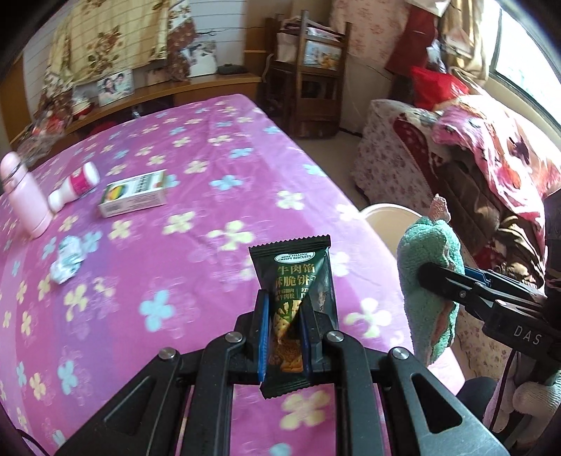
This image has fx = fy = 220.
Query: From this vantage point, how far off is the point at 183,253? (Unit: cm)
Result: 21.9 centimetres or so.
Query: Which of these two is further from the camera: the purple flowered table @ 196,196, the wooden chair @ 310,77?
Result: The wooden chair, it's more distant.
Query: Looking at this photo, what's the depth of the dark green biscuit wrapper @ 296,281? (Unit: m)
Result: Estimated at 0.116 metres.
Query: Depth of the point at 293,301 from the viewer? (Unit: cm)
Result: The depth is 10.9 centimetres.
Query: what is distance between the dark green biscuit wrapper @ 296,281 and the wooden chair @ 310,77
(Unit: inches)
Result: 56.7 inches or so.
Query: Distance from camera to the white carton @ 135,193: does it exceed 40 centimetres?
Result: No.
